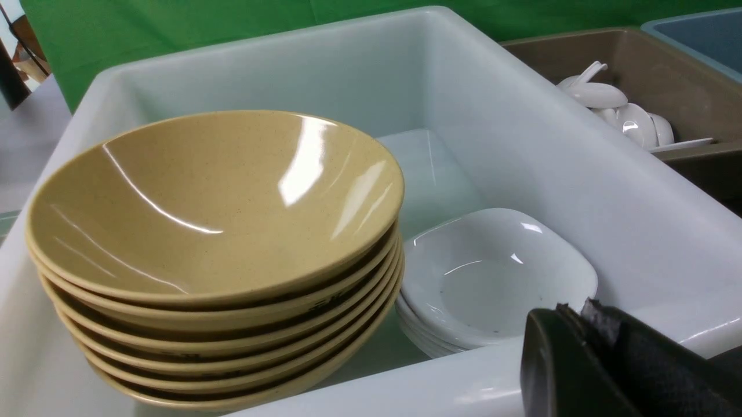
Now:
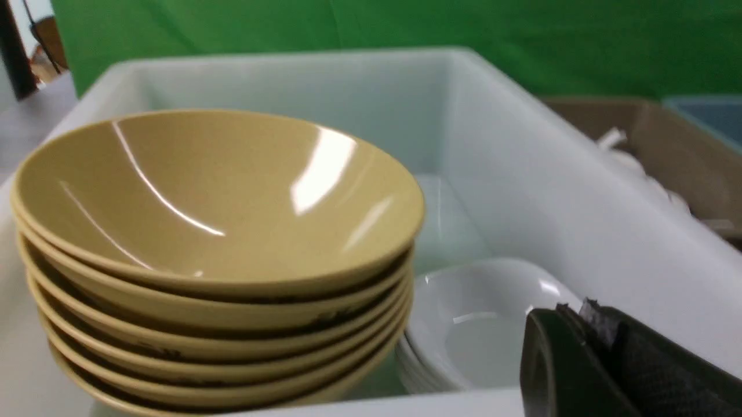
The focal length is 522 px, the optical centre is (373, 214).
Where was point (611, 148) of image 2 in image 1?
[592, 80]
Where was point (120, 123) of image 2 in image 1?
[109, 144]
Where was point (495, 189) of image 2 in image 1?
[480, 141]
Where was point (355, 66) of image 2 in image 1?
[329, 36]
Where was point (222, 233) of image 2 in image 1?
[221, 230]
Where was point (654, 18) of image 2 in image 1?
out of view
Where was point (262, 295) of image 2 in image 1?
[260, 298]
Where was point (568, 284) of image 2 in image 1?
[553, 227]
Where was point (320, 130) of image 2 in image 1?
[302, 118]
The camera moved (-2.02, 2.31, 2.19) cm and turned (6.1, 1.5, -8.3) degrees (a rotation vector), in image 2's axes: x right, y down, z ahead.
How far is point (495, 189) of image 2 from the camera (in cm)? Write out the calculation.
Match in image 1: (480, 141)
Lens distortion: small
Without the rotation = (480, 141) rotated by (-6.1, -1.5, 8.3) degrees = (470, 212)
Parallax in x = 470 - 495 = -25 px
Pixels from centre = 470 - 373 = 97 px
Depth = (focal length × move right - pixels from centre × move ahead) / parallax = (522 × (-2.02) - 97 × 2.19) / (-25) = (-1054.44 - 212.43) / (-25) = -1266.87 / (-25) = 50.7 cm
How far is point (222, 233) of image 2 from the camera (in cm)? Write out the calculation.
Match in image 1: (221, 230)
Lens distortion: small
Without the rotation = (221, 230) rotated by (-6.1, -1.5, 8.3) degrees = (200, 263)
Parallax in y = 263 - 233 = 30 px
Pixels from centre = 263 - 214 = 49 px
Depth = (focal length × move down - pixels from centre × move ahead) / parallax = (522 × 2.31 - 49 × 2.19) / 30 = (1205.82 - 107.31) / 30 = 1098.51 / 30 = 36.6 cm
